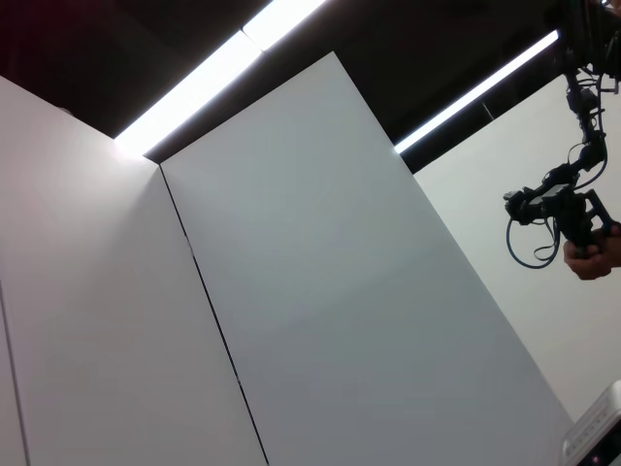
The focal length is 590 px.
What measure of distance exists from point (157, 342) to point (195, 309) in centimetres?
17.6

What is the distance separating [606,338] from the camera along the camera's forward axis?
1941 mm

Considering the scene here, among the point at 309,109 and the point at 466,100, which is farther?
the point at 466,100

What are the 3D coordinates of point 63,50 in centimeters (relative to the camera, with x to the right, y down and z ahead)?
(-127.4, -98.0, 316.5)

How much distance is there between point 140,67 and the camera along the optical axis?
3405 mm

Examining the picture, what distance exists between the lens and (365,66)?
391.2 centimetres

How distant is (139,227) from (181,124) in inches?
87.40

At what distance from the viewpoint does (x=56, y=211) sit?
35.40 inches

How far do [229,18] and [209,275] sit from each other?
2.722m

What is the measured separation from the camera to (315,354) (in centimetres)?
102.4

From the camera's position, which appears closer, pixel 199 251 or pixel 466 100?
pixel 199 251

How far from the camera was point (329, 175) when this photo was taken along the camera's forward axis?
1148mm

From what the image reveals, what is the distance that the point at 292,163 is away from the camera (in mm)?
1196

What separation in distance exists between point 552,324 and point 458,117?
108.69 inches

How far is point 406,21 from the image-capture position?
384.1 cm

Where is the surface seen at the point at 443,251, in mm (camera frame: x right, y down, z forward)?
(235, 27, 993)

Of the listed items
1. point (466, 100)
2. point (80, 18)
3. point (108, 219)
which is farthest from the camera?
point (466, 100)

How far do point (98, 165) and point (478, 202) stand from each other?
2.524 metres

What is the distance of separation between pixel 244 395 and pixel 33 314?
0.440 meters

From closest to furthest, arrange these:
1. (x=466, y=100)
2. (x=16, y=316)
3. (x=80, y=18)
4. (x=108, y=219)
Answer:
(x=16, y=316) < (x=108, y=219) < (x=80, y=18) < (x=466, y=100)

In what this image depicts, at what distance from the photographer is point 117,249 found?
3.237 feet

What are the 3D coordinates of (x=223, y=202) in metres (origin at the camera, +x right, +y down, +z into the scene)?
(-0.168, -0.070, 1.236)
